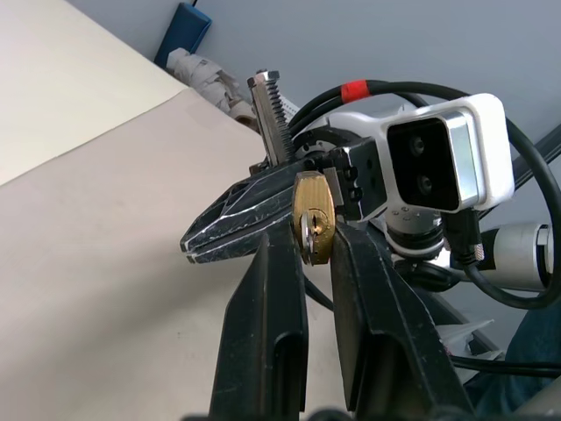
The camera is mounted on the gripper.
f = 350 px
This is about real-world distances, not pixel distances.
spatial distance the point at (197, 112) to the point at (399, 287): 57.6 cm
deeper of the point at (399, 287) and the point at (205, 355): the point at (205, 355)
the point at (197, 112) camera distance: 59.0 cm
the point at (245, 311) depth from viewpoint: 6.7 cm
the point at (166, 162)-the point at (525, 276) closer to camera: the point at (525, 276)
measured distance the point at (525, 276) to the point at (205, 355): 27.2 cm
the point at (413, 244) depth (from camera): 32.9 cm
